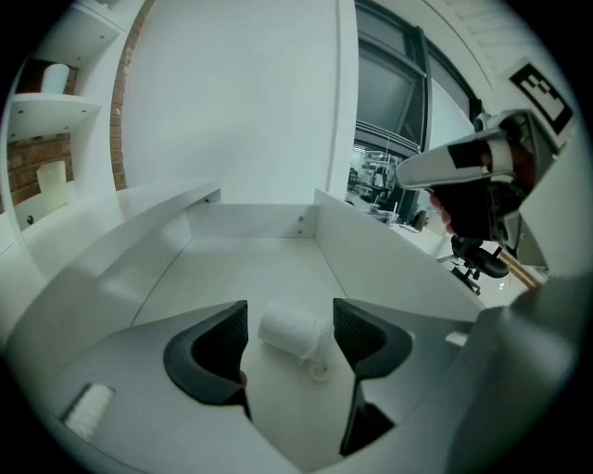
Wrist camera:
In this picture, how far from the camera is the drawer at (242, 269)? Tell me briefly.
The estimated depth of the drawer at (242, 269) from the camera is 215 mm.
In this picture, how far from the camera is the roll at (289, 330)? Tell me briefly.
The estimated depth of the roll at (289, 330) from the camera is 101 mm.
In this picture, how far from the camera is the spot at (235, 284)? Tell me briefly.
The estimated depth of the spot at (235, 284) from the camera is 187 mm.
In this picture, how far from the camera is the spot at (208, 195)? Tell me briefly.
The estimated depth of the spot at (208, 195) from the camera is 266 mm.
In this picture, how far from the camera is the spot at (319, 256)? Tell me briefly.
The estimated depth of the spot at (319, 256) from the camera is 262 mm.
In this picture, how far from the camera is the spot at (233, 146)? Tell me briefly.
The estimated depth of the spot at (233, 146) from the camera is 497 mm.
